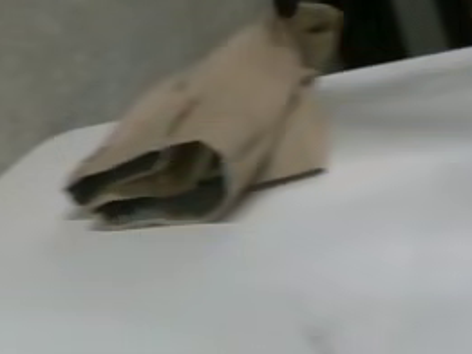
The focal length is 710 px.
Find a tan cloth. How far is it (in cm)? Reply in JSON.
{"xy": [232, 125], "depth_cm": 51.7}
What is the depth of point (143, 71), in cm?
119.2
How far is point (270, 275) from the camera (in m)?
0.446
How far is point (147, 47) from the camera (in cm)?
121.5
